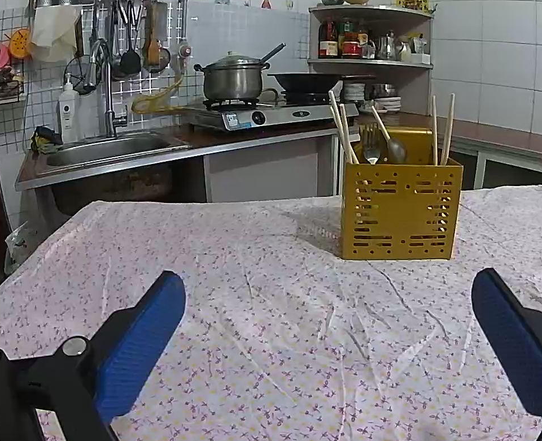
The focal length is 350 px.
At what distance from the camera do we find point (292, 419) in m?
0.236

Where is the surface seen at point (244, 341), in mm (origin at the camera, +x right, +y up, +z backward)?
(-28, -115, -318)

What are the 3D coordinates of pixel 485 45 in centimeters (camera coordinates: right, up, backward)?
(117.1, 95.3, -148.2)

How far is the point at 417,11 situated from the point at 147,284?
6.627 feet

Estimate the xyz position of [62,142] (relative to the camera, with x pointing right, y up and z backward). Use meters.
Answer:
(-0.883, 0.288, -1.247)

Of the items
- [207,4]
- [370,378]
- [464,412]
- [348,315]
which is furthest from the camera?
[207,4]

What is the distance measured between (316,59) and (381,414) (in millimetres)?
2016

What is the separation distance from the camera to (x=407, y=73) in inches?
76.59

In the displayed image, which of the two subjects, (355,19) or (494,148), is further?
(355,19)

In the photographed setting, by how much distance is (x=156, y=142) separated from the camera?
1218 mm

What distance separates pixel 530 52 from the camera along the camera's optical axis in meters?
1.281

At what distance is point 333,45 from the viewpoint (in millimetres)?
1848

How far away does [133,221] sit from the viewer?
56.9cm

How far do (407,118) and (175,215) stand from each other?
1.592 meters

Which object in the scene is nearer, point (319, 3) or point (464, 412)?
point (464, 412)

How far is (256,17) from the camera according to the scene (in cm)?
163.8

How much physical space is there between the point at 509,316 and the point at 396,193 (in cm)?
35.4

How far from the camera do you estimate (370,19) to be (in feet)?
5.978

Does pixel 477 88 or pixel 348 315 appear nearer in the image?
pixel 348 315

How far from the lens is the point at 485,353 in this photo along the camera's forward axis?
268 mm

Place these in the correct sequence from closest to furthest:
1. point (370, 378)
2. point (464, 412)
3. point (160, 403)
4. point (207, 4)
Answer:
point (464, 412), point (160, 403), point (370, 378), point (207, 4)

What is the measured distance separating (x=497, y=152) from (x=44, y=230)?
1.641m

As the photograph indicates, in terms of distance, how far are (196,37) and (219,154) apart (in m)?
0.740
